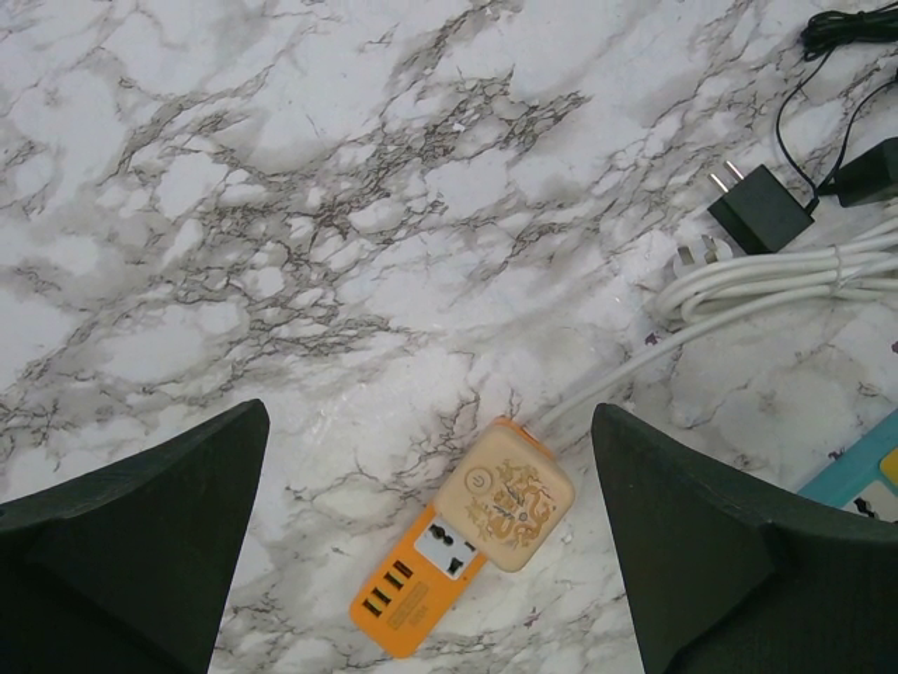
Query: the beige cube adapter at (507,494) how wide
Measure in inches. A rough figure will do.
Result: 2 inches
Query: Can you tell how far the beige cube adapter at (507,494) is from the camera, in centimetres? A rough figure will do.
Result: 28 centimetres
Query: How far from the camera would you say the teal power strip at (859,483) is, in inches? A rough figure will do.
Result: 12 inches
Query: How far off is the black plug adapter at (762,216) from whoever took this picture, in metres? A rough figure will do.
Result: 0.33 metres
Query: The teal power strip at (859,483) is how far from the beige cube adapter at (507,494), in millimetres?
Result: 212 millimetres
